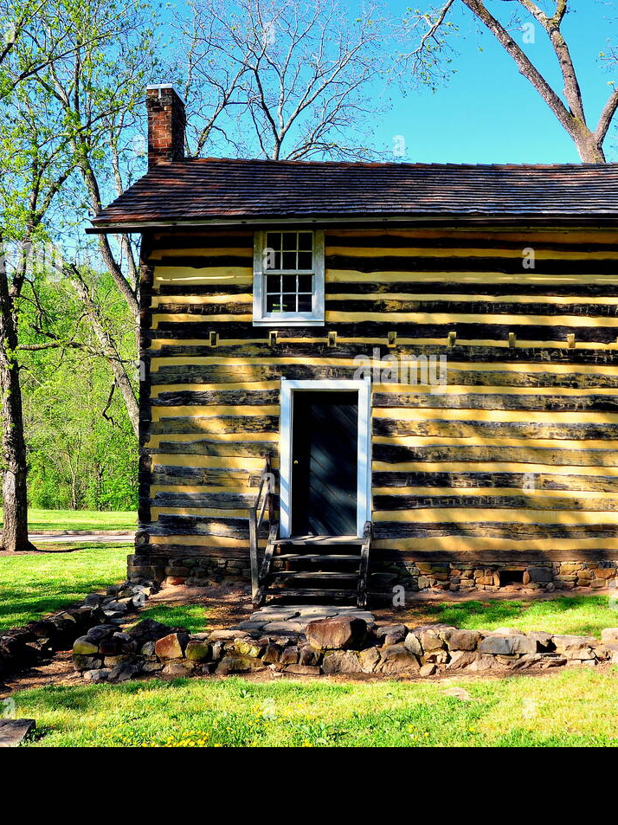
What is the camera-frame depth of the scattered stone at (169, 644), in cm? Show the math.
Opposite edges: (154, 644), (186, 643)
Physical size across the view ≈ 33.2 cm
Apparent size = √((186 - 154)² + (644 - 643)²) = 32 px
Focal length ≈ 670 px
Distance from the camera = focal length × physical size / apparent size = 670 × 33.2 / 32 = 695.1 cm
